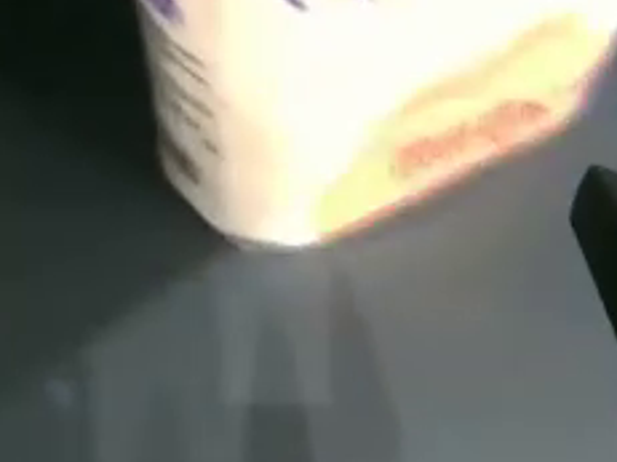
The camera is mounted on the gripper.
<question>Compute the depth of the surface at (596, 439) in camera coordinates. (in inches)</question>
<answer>About 10.5 inches.</answer>
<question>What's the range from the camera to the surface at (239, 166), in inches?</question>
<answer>9.8 inches, roughly.</answer>
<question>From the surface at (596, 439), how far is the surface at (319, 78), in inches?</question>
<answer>It's about 5.4 inches.</answer>
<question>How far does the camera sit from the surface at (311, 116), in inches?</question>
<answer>Estimated at 8.9 inches.</answer>
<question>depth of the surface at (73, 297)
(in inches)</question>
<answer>Looks like 11.1 inches.</answer>
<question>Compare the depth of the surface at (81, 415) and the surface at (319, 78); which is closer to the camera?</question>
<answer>Should be the surface at (319, 78).</answer>
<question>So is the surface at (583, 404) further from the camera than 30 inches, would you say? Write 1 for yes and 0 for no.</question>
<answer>0</answer>
